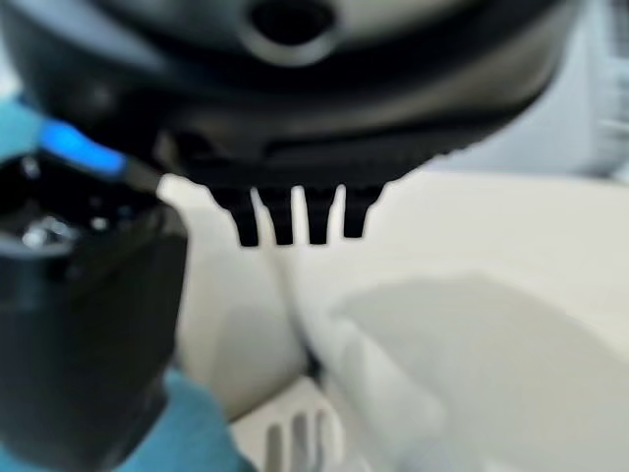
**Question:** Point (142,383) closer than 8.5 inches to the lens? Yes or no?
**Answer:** yes

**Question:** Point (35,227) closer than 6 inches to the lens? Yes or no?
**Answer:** yes

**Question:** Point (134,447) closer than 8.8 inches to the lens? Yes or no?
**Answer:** yes

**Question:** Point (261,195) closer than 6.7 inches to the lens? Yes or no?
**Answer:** yes

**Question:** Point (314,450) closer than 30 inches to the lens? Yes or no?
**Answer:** yes

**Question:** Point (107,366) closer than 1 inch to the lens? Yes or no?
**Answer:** no

